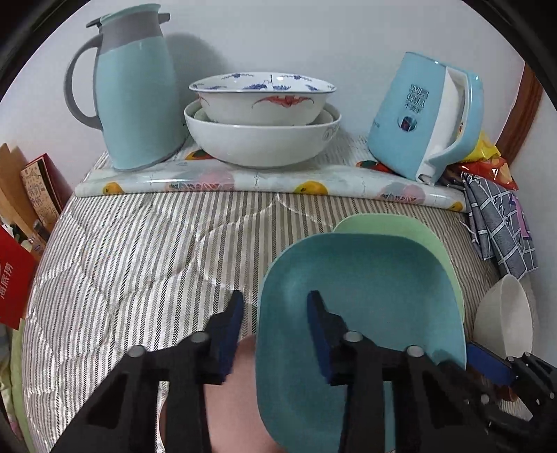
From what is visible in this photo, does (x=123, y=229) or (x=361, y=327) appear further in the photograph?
(x=123, y=229)

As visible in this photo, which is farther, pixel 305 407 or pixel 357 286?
pixel 357 286

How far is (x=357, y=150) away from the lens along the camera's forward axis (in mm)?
313

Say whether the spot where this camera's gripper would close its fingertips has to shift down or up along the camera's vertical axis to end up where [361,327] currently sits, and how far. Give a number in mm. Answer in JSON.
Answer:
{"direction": "down", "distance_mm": 22}

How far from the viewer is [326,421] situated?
9.2cm

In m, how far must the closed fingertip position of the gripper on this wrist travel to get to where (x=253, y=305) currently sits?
0.043

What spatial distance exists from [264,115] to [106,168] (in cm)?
26.2

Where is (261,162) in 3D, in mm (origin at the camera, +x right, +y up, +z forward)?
(-14, 83, 210)

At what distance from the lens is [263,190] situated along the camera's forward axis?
0.228 meters

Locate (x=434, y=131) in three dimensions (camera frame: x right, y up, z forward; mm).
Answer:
(213, 148, 197)

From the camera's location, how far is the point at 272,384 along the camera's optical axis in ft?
0.313

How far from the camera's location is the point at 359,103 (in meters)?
0.312

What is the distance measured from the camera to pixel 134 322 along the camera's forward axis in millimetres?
145

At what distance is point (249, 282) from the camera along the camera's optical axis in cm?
17.8

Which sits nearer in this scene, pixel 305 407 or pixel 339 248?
pixel 305 407

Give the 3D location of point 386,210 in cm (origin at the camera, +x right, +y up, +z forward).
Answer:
(13.9, 3.9, 24.0)

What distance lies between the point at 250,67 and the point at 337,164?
0.712 ft

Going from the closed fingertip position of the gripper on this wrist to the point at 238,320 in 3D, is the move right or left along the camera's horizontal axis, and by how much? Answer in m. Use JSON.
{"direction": "left", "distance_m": 0.018}

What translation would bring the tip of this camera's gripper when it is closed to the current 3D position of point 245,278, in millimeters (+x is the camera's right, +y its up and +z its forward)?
(-25, 4, 48)

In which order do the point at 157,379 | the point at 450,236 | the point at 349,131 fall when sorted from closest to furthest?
1. the point at 157,379
2. the point at 450,236
3. the point at 349,131

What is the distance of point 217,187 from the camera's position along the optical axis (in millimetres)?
221

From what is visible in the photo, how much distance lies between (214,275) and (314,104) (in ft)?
0.639

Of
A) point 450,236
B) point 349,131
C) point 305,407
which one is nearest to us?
point 305,407

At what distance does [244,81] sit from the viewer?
0.259 meters

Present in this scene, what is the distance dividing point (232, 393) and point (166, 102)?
0.321 meters

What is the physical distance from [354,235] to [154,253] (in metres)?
0.176

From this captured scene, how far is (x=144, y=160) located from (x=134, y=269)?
16.1 centimetres
